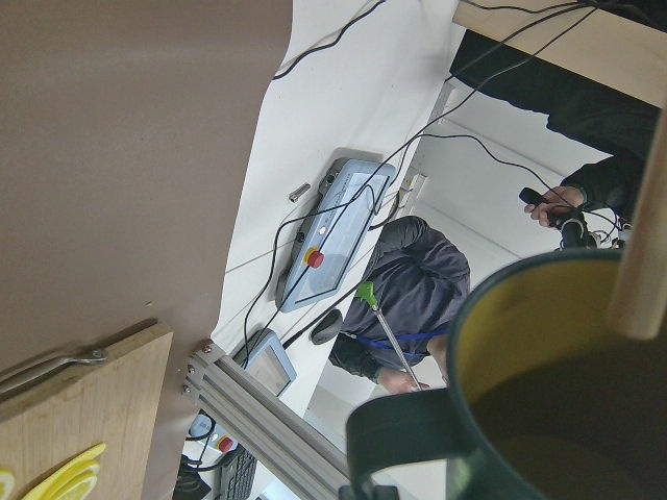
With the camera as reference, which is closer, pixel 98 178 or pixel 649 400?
pixel 649 400

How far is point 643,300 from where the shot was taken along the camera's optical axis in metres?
0.120

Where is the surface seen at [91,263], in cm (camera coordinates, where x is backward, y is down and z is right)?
(-32.9, 0.7, -16.5)

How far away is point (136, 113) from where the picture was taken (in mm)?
294

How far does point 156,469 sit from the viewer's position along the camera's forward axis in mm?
593

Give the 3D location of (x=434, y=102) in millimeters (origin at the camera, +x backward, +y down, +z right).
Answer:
(-1002, -311, 207)

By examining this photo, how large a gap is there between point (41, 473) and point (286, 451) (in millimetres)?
204

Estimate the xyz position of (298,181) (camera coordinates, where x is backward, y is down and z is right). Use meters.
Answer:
(-0.720, -0.106, -0.053)

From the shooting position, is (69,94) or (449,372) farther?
(69,94)

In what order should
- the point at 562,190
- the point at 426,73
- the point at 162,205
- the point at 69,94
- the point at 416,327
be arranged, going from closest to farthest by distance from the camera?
the point at 69,94
the point at 162,205
the point at 426,73
the point at 562,190
the point at 416,327

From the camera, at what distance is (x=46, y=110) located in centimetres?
24.8

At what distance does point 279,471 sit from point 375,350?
1.192 m

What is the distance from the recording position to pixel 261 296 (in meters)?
0.818

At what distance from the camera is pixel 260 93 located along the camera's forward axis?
37.6 cm

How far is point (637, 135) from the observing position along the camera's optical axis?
41.60 inches

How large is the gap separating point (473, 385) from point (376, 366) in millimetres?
1508

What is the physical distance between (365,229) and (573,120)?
56.3cm

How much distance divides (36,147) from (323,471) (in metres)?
0.352

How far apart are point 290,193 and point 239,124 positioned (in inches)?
13.42

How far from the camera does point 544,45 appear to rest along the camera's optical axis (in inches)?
31.03

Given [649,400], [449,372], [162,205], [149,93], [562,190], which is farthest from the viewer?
[562,190]

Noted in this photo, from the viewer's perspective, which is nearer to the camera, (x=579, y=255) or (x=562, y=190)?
(x=579, y=255)

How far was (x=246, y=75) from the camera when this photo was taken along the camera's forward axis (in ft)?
1.157
